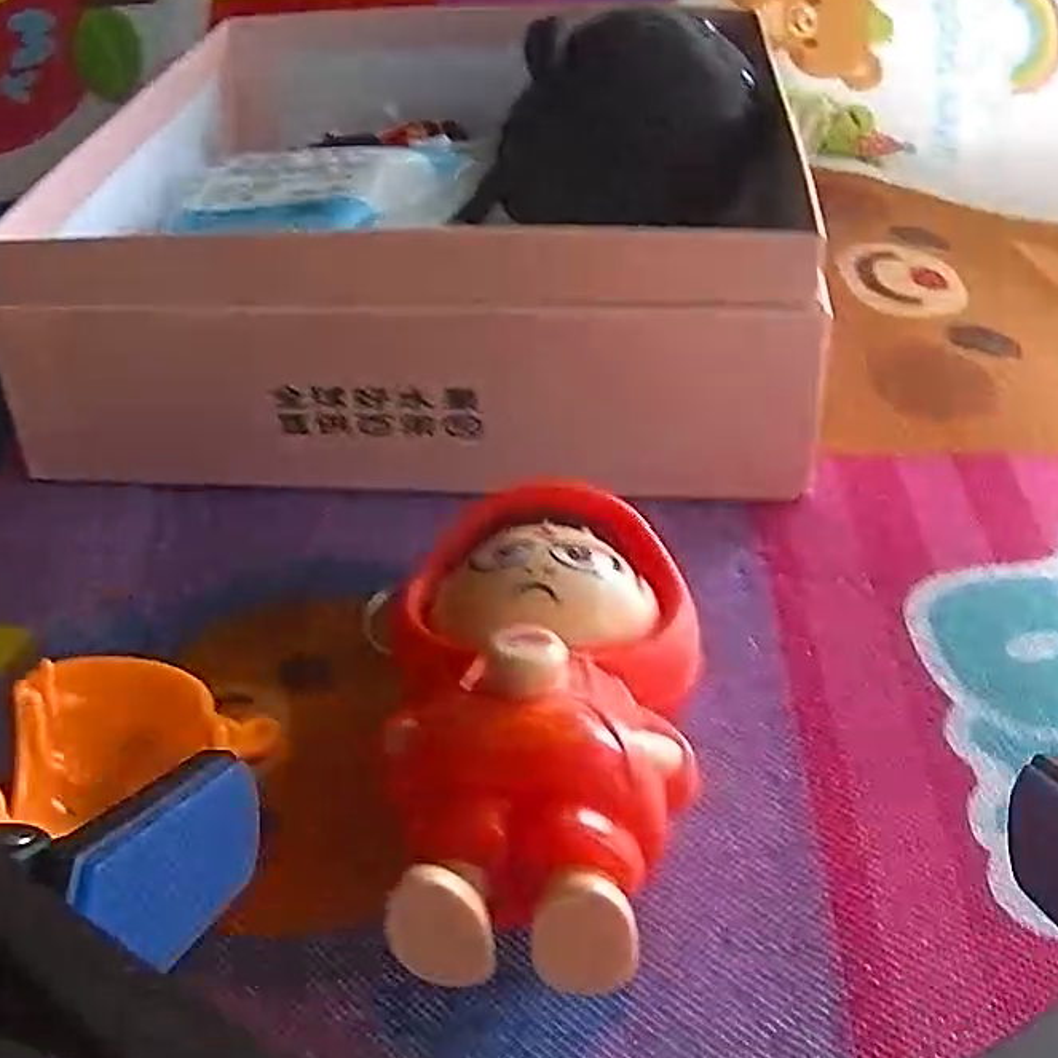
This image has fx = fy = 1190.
check: width of the figurine at 546,639 < 0.024 meters? True or false? False
Which has more distance from the camera: the black plush toy or the figurine at 546,639? black plush toy
Can you tell how far the box is from the camera in metres? 0.260
what is distance between the figurine at 546,639 and the box at 457,358
Give it in metres. 0.103
